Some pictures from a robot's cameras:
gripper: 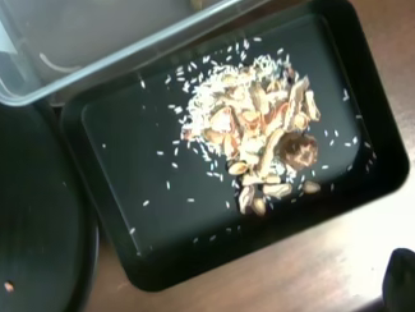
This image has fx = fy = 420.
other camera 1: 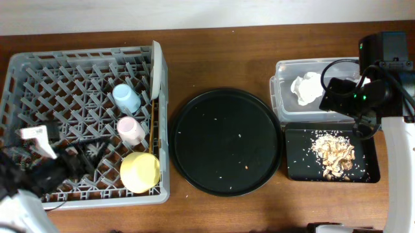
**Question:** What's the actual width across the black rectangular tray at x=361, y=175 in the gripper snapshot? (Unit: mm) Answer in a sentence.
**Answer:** The physical width of the black rectangular tray at x=361, y=175 in the gripper snapshot comes out to 194 mm.

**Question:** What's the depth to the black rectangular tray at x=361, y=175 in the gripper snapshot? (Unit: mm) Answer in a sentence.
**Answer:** The black rectangular tray at x=361, y=175 in the gripper snapshot appears at a camera distance of 403 mm.

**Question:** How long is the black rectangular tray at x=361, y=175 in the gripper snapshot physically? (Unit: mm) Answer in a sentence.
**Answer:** Along its longest axis, the black rectangular tray at x=361, y=175 in the gripper snapshot measures 276 mm.

